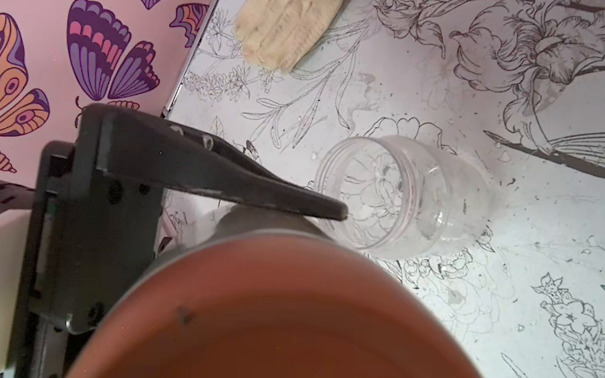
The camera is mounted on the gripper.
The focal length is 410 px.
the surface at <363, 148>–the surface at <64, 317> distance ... 17.0cm
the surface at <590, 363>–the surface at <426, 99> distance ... 20.2cm
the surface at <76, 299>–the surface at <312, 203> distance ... 8.3cm
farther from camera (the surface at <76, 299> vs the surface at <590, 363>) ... The surface at <590, 363>
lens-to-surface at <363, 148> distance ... 24.0cm
